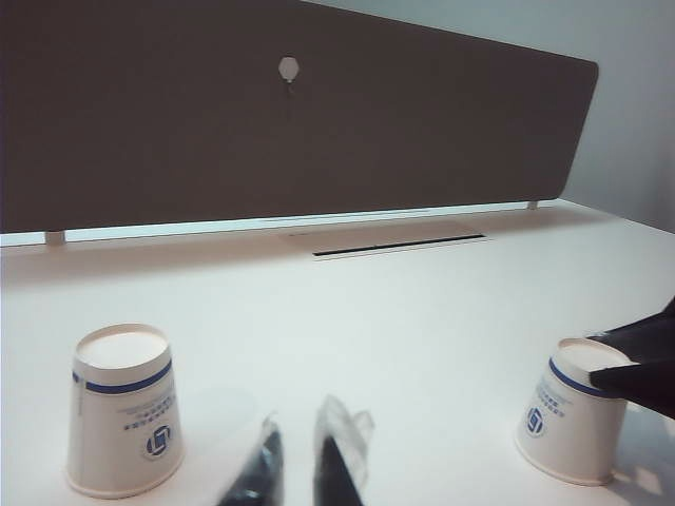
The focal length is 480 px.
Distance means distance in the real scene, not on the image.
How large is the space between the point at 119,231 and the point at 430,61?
562mm

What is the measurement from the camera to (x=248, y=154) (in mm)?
705

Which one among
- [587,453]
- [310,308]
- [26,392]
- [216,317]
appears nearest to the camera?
[587,453]

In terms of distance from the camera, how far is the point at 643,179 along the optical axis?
3.894ft

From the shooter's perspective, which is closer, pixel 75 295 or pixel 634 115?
pixel 75 295

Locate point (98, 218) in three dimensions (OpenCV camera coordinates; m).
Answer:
(-0.326, -0.047, 0.633)

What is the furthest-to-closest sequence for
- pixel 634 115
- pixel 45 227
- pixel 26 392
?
pixel 634 115 > pixel 45 227 > pixel 26 392

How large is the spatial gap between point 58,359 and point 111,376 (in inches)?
6.99

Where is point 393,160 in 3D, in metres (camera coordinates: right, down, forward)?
(0.084, -0.166, 0.848)

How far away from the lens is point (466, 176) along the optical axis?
37.73 inches

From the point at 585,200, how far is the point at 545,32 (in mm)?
469

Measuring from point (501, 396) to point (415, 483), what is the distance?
0.472 feet

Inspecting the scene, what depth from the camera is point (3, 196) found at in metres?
0.568

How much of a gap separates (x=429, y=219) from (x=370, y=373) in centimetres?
56.6

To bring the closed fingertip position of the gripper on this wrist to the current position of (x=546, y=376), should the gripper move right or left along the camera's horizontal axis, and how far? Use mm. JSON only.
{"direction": "right", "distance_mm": 157}

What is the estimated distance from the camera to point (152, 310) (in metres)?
0.501

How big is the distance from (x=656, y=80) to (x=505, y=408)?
1.057 m

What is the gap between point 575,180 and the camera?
1.290 metres

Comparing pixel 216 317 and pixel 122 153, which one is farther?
pixel 122 153

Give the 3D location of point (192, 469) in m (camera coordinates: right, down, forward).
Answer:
(-0.102, 0.142, 0.319)

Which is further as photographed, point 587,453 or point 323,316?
point 323,316

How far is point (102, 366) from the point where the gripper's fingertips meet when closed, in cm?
21.8

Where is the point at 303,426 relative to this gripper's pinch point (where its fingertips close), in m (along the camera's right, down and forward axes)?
(-0.024, 0.094, 0.273)

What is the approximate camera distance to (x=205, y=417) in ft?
1.193

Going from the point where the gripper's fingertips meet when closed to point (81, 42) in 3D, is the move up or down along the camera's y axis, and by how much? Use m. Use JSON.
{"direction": "up", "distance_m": 0.280}

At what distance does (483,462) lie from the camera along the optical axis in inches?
14.05

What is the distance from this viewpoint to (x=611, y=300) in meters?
0.678
